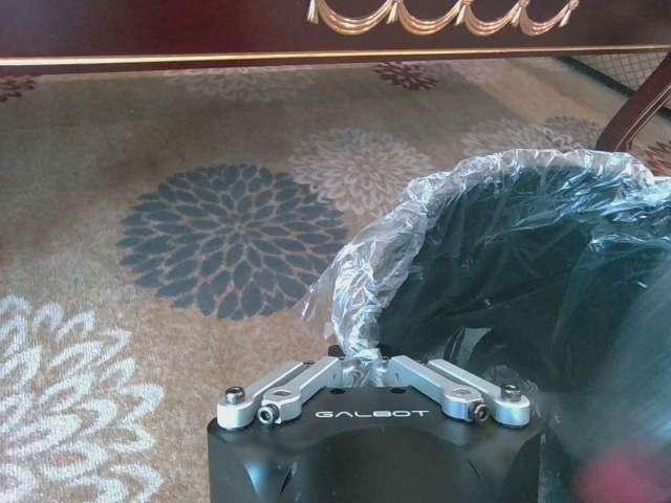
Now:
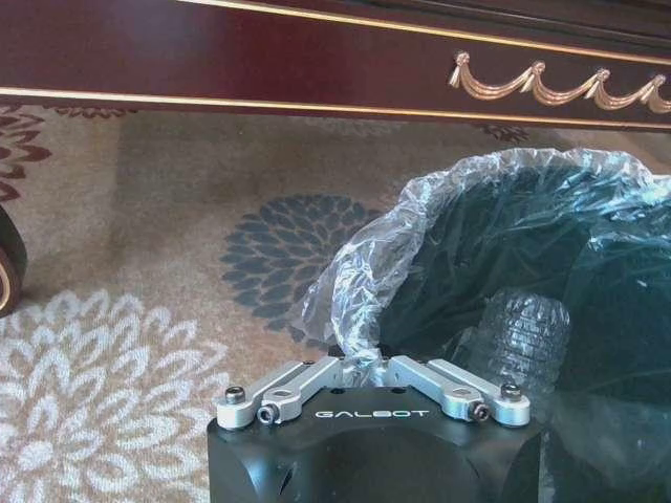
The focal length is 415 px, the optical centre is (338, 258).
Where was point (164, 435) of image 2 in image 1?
[64, 434]
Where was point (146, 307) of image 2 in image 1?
[33, 306]
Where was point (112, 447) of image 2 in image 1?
[3, 458]
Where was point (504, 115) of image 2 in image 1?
[377, 50]
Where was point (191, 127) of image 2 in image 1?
[73, 110]
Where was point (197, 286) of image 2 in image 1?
[92, 275]
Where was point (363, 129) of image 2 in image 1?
[266, 93]
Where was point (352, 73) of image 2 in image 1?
[195, 16]
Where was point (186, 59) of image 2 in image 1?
out of view
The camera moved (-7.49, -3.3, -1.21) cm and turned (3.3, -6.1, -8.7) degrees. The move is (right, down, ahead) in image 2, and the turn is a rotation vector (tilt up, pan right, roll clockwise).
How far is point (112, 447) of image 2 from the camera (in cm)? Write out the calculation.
Same point in image 1: (3, 458)
Lens distortion: small
Without the rotation = (3, 458) rotated by (-3.3, 6.1, 8.7) degrees = (37, 423)
Disparity in x = 37 - 112 = -75 px
Pixels from centre = 37 - 338 = -301 px
Depth = (focal length * move right - pixels from centre * move ahead) / disparity = (415 * (-7.49) - (-301) * (-1.21)) / (-75) = (-3108.35 - 364.21) / (-75) = -3472.56 / (-75) = 46.3 cm
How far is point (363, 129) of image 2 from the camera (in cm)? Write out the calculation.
Same point in image 1: (266, 93)
Lens distortion: small
Without the rotation = (266, 93) rotated by (-3.3, 6.1, 8.7) degrees = (335, 116)
Disparity in x = 335 - 363 = -28 px
Pixels from centre = 335 - 338 = -3 px
Depth = (focal length * move right - pixels from centre * move ahead) / disparity = (415 * (-7.49) - (-3) * (-1.21)) / (-28) = (-3108.35 - 3.63) / (-28) = -3111.98 / (-28) = 111.1 cm
